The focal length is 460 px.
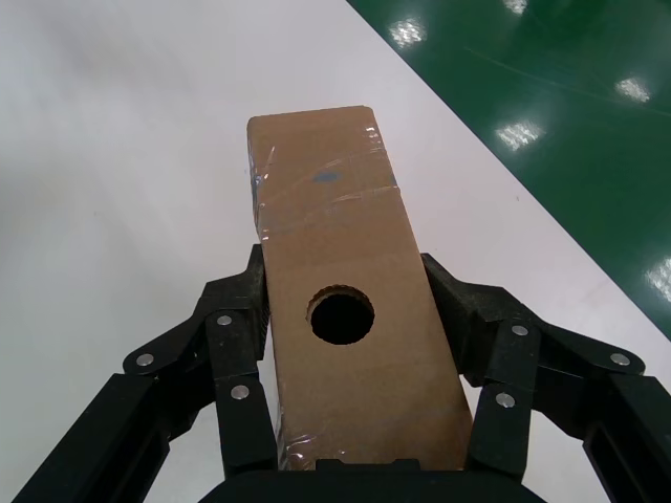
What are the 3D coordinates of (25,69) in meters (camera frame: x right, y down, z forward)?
(-0.362, -0.213, 0.515)

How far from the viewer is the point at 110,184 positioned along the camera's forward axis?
1.432 ft

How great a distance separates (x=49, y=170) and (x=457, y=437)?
0.47 m

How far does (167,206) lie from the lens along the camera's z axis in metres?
0.42

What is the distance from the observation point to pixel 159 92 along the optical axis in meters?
0.50

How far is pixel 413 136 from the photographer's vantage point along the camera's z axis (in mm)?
474

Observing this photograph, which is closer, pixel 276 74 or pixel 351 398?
pixel 351 398

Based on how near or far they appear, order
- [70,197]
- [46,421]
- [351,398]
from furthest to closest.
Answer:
[70,197]
[46,421]
[351,398]

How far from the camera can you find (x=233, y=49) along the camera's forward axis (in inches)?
21.17

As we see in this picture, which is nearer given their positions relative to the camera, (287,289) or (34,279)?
(287,289)

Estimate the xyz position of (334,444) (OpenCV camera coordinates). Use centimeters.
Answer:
(0.0, 5.0, 11.8)

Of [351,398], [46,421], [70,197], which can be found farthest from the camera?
[70,197]

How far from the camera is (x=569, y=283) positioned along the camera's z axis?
393 millimetres

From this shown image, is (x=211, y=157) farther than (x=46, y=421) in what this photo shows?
Yes

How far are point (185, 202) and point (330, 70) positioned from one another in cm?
23.0

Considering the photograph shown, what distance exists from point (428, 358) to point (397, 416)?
19 mm

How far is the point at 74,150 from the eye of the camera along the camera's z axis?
18.01 inches

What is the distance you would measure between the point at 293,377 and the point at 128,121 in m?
0.45

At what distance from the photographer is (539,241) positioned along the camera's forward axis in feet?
1.36

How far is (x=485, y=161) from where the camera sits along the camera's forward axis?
46.0 cm

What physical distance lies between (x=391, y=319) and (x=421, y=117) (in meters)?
0.39

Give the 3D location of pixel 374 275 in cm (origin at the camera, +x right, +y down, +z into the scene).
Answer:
(1.2, 0.7, 14.3)

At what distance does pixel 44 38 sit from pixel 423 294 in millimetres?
621
